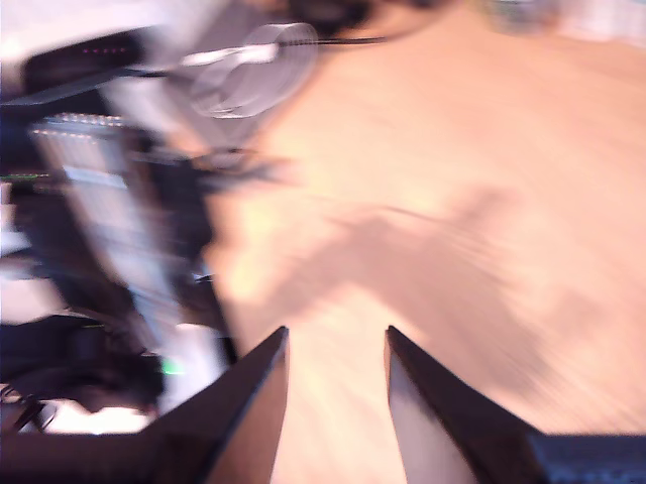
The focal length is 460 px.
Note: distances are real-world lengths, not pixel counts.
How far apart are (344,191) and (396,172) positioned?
6.4 cm

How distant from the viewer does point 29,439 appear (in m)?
0.056

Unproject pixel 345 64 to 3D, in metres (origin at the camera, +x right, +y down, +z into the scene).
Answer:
(0.022, -0.235, 0.607)

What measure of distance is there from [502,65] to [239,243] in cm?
36.3

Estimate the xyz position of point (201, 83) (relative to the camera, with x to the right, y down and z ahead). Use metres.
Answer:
(-0.195, -0.244, 0.707)

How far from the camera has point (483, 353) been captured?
0.376 meters

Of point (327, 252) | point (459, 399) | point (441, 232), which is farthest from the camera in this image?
point (327, 252)

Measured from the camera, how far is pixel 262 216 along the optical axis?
1.907 feet

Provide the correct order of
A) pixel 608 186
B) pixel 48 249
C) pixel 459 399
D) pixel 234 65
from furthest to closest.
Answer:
pixel 234 65 > pixel 608 186 > pixel 48 249 > pixel 459 399

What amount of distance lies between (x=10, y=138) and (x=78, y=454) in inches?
9.61

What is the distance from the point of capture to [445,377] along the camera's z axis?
98mm

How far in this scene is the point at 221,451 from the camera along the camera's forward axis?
0.246ft

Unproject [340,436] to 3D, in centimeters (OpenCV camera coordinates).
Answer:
(1.0, 17.5, 41.4)

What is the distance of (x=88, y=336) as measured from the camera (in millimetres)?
472

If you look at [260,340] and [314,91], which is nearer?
[260,340]

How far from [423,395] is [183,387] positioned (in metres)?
0.500

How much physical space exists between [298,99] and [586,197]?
0.392 m

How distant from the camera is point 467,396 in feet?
0.295

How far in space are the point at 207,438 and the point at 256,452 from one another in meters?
0.028

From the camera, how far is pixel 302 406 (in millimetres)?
446

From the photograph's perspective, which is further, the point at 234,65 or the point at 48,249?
the point at 234,65

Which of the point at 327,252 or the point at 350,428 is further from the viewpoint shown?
the point at 327,252

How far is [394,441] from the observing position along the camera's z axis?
1.268ft
